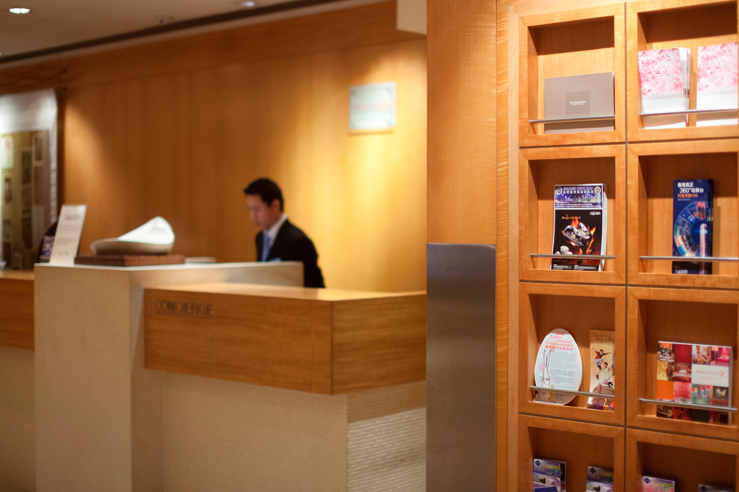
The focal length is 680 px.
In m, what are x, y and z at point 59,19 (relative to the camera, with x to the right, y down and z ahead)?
(-2.53, -1.86, 5.56)

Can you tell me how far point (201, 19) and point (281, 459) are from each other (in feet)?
13.3

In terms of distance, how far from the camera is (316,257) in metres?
4.73

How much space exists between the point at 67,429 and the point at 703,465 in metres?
2.84

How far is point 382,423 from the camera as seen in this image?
9.09ft

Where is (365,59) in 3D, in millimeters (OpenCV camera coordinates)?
(-26, -1340, 4841)

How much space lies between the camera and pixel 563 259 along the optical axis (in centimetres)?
198

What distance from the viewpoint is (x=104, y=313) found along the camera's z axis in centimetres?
318

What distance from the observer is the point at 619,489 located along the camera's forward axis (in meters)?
1.88

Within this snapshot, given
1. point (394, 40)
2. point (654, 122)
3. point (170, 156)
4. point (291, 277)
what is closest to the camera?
point (654, 122)

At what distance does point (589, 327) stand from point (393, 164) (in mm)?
2891

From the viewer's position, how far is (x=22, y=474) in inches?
155

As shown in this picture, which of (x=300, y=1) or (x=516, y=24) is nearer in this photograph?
(x=516, y=24)

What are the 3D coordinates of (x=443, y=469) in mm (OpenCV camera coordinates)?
(237, 715, 2166)

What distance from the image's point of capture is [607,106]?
74.1 inches

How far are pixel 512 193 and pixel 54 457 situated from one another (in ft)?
8.90

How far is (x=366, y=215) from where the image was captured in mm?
4902

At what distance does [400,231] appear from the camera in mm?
4742

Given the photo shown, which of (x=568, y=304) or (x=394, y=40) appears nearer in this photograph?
(x=568, y=304)

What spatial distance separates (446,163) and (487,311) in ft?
1.60

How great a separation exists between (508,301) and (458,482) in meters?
0.61

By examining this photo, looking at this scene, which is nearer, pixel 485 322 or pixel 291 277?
pixel 485 322

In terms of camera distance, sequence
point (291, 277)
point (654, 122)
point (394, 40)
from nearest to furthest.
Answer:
point (654, 122)
point (291, 277)
point (394, 40)
